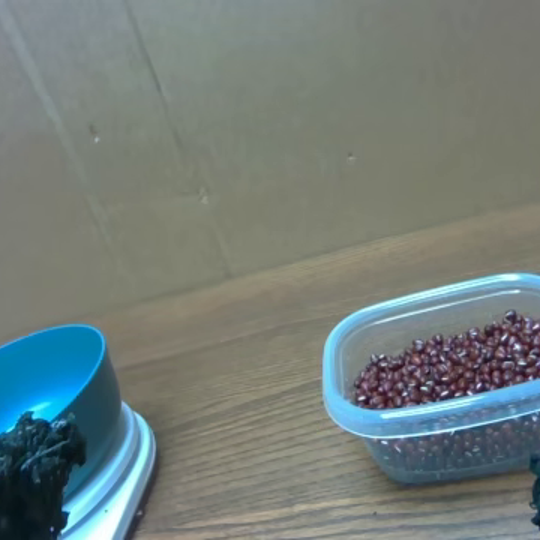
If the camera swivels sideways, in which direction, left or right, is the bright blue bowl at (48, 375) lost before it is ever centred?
Right.
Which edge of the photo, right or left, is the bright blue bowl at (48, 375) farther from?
Right.
